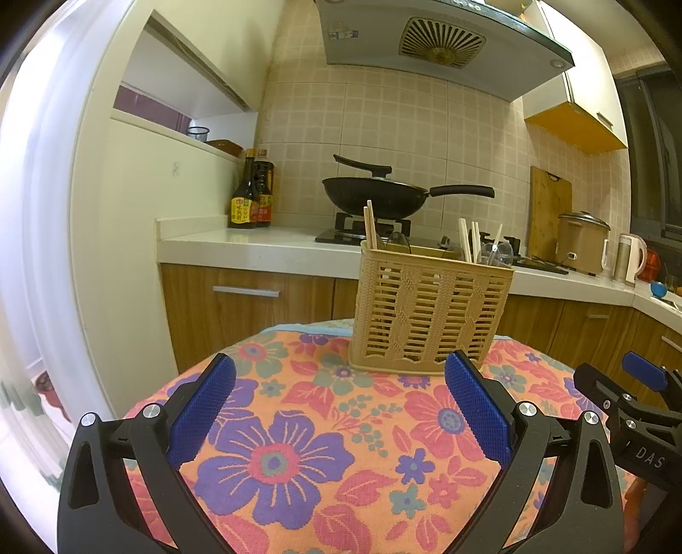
Which is at less depth: the tan slatted utensil basket near (x=431, y=311) or the white wall near (x=128, y=239)?
The tan slatted utensil basket is closer to the camera.
closest to cam between the spot at pixel (x=226, y=185) and the floral cloth near (x=299, y=460)?
The floral cloth near (x=299, y=460), I think.
What's the range from the camera to the spot at pixel (x=376, y=387)?
10.8 in.
Which one is less deep in the scene, the spot at pixel (x=485, y=384) or the spot at pixel (x=351, y=414)?
It's the spot at pixel (x=485, y=384).
